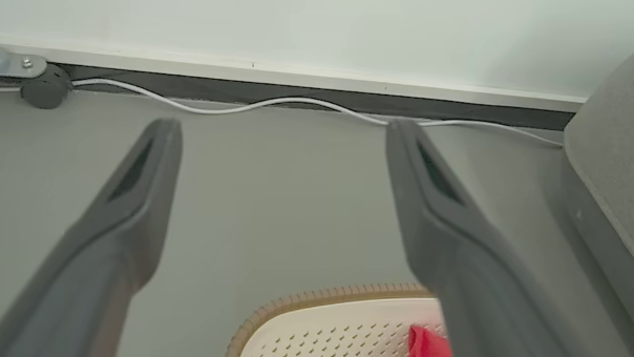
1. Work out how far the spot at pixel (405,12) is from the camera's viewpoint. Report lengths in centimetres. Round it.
60 centimetres
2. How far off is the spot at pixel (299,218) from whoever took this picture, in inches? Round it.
22 inches
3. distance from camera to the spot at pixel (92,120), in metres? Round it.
0.57 metres
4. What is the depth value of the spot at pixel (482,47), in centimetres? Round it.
67 centimetres
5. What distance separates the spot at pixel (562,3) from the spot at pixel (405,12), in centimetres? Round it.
20 centimetres
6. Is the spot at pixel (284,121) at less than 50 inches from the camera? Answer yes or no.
yes
